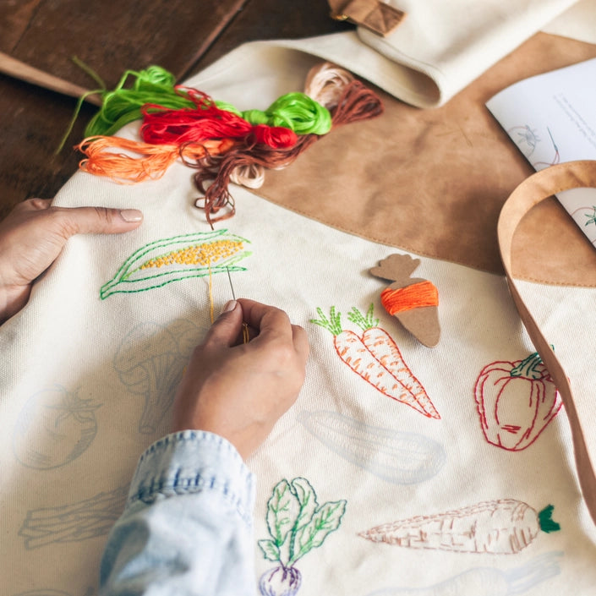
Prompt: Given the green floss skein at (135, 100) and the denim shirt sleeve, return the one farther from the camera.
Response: the green floss skein

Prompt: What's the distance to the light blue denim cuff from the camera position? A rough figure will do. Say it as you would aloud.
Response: six hundred nineteen millimetres

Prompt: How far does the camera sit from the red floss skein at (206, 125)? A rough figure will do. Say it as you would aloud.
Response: seven hundred ninety-six millimetres

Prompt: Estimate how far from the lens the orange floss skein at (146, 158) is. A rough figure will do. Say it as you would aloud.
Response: seven hundred eighty-five millimetres

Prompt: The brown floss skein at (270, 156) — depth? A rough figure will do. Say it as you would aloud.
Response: eight hundred millimetres

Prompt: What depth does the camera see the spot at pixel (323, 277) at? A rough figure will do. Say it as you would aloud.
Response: seven hundred fifty-five millimetres

